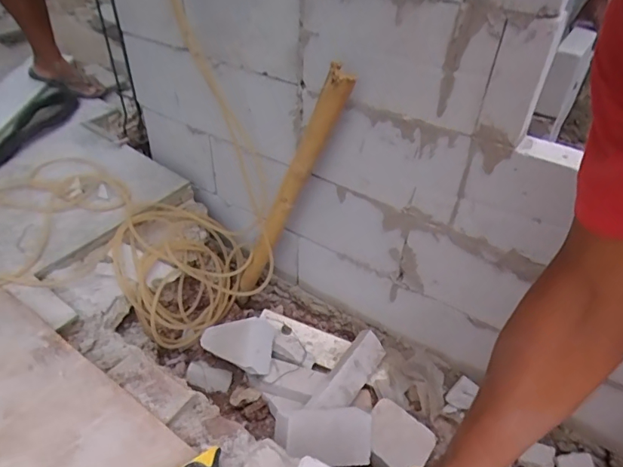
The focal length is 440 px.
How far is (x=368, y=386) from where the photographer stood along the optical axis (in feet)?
3.542

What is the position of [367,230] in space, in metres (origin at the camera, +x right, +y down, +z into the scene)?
(0.127, -0.008, 0.997)

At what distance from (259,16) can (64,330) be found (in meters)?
0.709

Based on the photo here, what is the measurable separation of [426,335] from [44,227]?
917 millimetres

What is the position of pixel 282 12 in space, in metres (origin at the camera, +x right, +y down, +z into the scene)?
(-0.059, -0.447, 0.892)

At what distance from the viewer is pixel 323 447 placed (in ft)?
2.879

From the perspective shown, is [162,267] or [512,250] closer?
[512,250]

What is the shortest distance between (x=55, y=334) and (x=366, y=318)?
0.715 m

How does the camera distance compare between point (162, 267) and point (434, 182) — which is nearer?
point (434, 182)

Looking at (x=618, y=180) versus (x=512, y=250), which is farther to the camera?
(x=512, y=250)

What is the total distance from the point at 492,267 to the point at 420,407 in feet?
1.350

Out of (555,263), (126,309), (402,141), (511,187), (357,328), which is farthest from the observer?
(357,328)

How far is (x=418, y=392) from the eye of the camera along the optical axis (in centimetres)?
105.6

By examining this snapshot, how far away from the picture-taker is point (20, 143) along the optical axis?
1.112 meters

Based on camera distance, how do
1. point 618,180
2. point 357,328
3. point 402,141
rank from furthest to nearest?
1. point 357,328
2. point 402,141
3. point 618,180

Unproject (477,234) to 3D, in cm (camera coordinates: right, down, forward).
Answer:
(31.7, 0.2, 84.2)

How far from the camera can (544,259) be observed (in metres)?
0.787

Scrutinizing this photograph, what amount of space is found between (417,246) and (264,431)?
21.35 inches

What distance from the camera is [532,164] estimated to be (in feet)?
2.371

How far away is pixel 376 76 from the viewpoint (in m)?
0.757

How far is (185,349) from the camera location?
1.092 m

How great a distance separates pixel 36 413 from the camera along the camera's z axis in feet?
2.307

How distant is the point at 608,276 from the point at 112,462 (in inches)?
27.79
